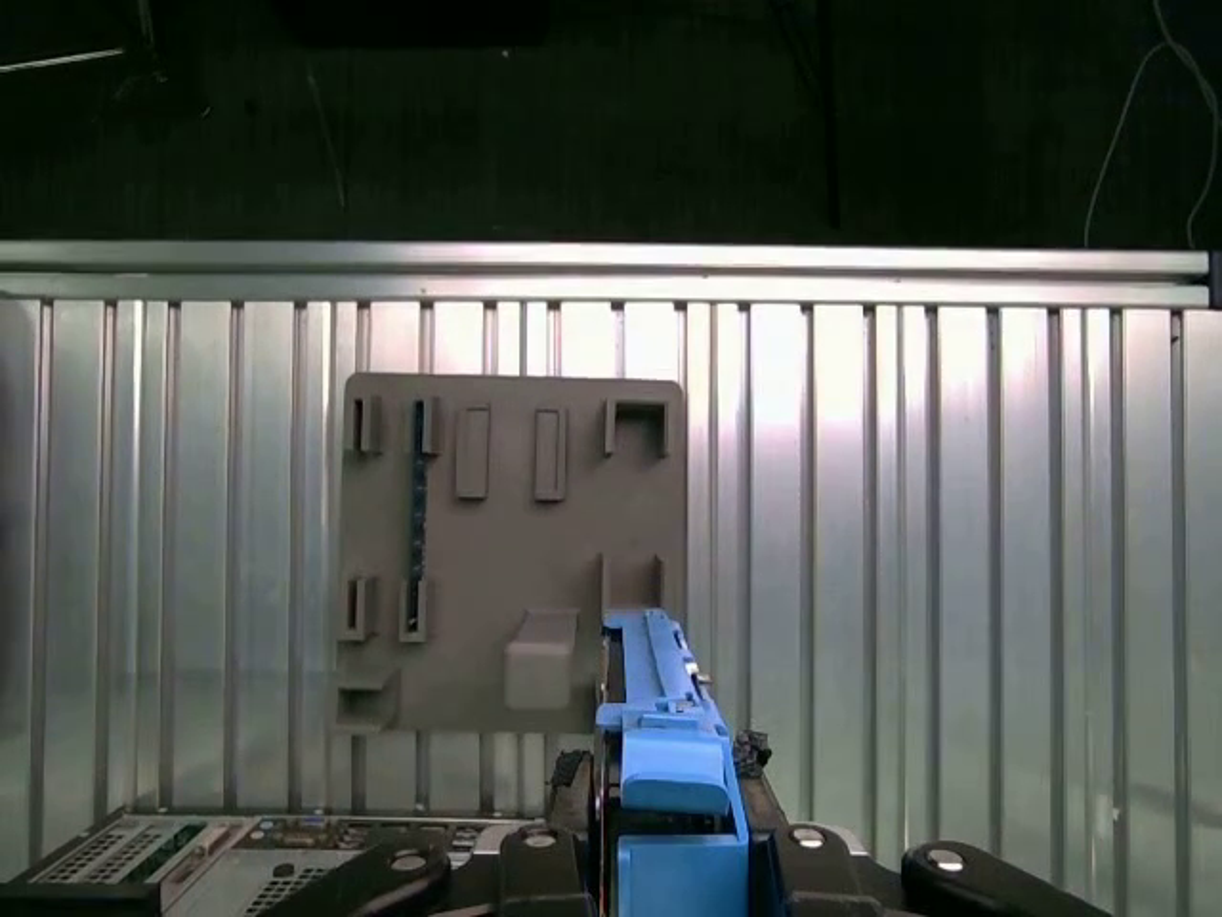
**Question:** For a 0.1 metres opening, is the fixture narrow enough?
**Answer:** no

**Question:** Guess how far the disk is from the lens. (Unit: m)
**Answer:** ~0.154 metres

